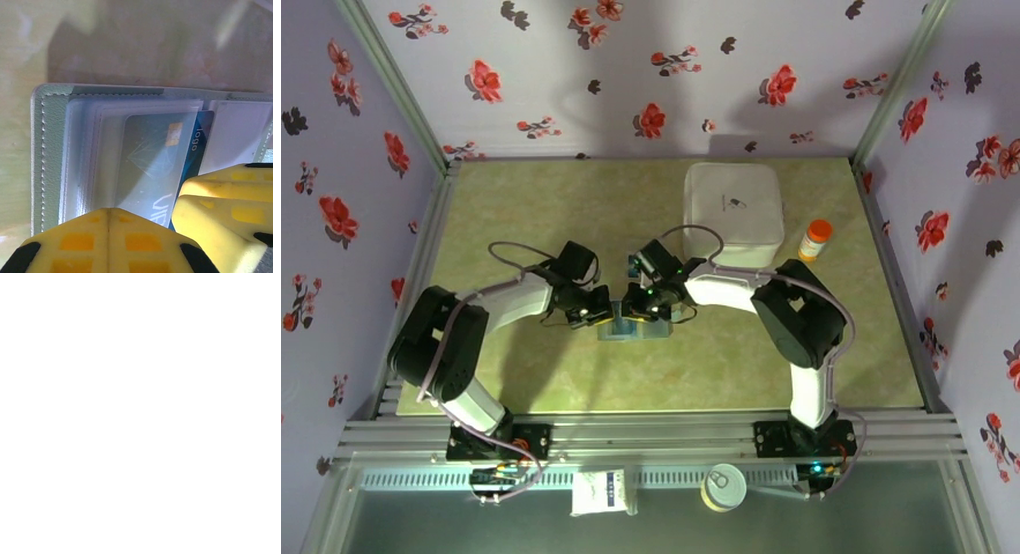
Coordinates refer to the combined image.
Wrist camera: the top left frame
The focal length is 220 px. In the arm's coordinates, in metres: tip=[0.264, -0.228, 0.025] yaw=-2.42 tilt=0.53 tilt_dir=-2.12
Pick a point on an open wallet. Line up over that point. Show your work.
Open wallet: pixel (46, 159)
Spot straight below the gripper: (108, 206)
Gap right in the image ≈ -0.022 m
Gap up in the image ≈ 0.023 m
Image right, in the arm's axes = (cos(yaw), sin(yaw)) = (cos(-2.42), sin(-2.42)) = (-0.751, -0.661)
Image up, in the arm's axes = (-sin(yaw), cos(yaw)) = (0.661, -0.751)
Move = gap right × image right + gap up × image up = -0.022 × (-0.751, -0.661) + 0.023 × (0.661, -0.751) = (0.032, -0.003) m
Goal = tip + move = (0.264, -0.228) + (0.032, -0.003) = (0.296, -0.231) m
Distance to move = √(0.032² + (-0.003)²) = 0.032 m
Lined up to begin with (within 0.02 m)? 0.032 ≥ 0.02, so no
